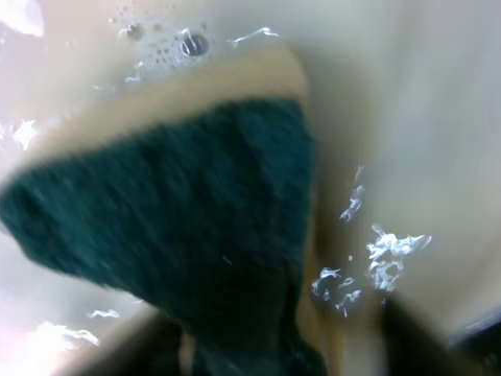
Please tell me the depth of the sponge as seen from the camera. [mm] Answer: 82 millimetres
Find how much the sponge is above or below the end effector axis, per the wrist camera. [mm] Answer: up 34 millimetres
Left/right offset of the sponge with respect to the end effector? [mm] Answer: left 30 millimetres
